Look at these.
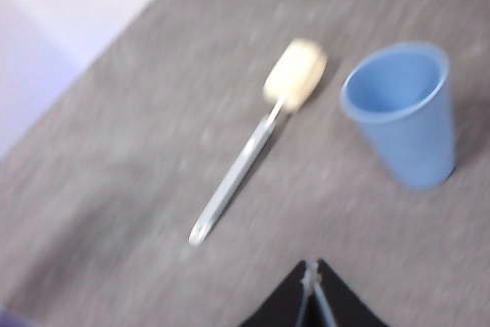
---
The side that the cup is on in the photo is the right.
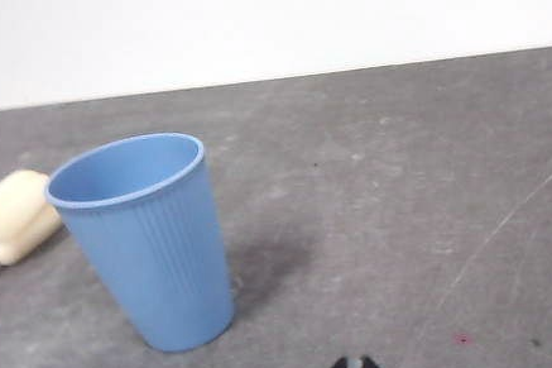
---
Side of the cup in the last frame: left.
